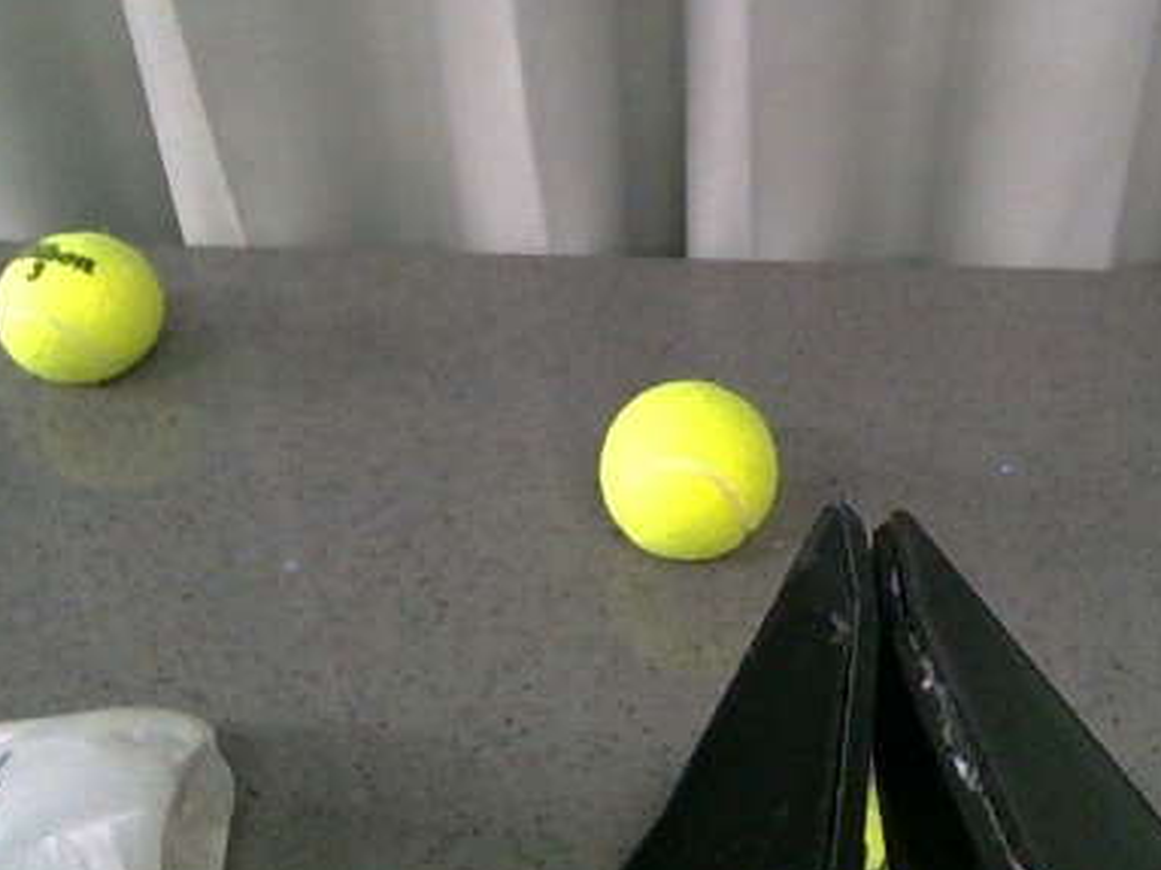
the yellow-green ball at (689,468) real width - 6.6 centimetres
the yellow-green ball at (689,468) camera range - 43.5 centimetres
